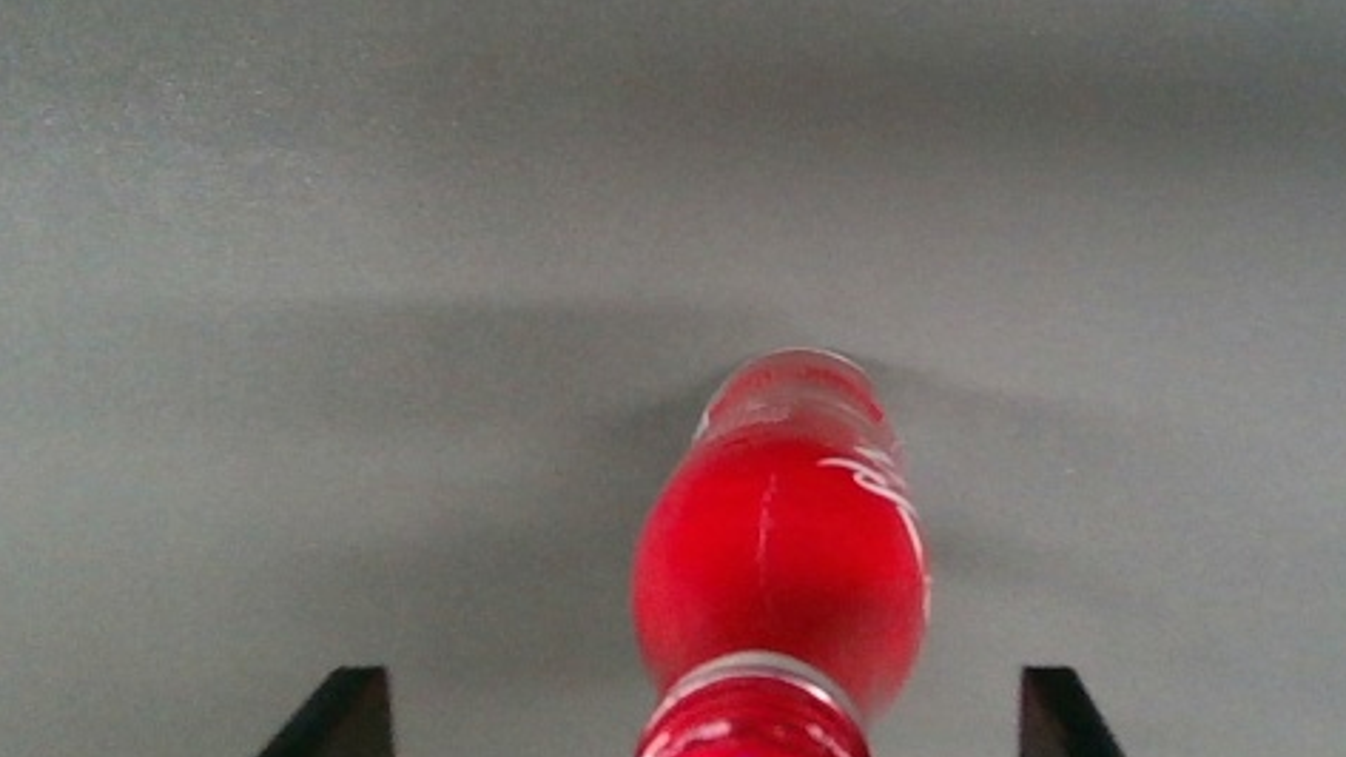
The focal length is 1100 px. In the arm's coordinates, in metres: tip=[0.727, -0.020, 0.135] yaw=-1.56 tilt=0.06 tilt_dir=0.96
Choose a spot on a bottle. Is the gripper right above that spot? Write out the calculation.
Bottle: at (783, 590)
Going straight down, the gripper lands at: (692, 691)
Gap right in the picture: about 0.013 m
Gap up in the picture: about 0.016 m
Picture right, in the arm's axes = (cos(yaw), sin(yaw)) = (cos(-1.56), sin(-1.56)) = (0.011, -1.000)
Picture up, in the arm's axes = (-sin(yaw), cos(yaw)) = (1.000, 0.011)
Move = gap right * picture right + gap up * picture up = 0.013 * (0.011, -1.000) + 0.016 * (1.000, 0.011) = (0.016, -0.013) m
Target = tip + move = (0.727, -0.020) + (0.016, -0.013) = (0.743, -0.033) m
Distance to move = sqrt(0.016^2 + (-0.013)^2) = 0.021 m
Lined up (within 0.02 m)? 0.021 >= 0.02, so no
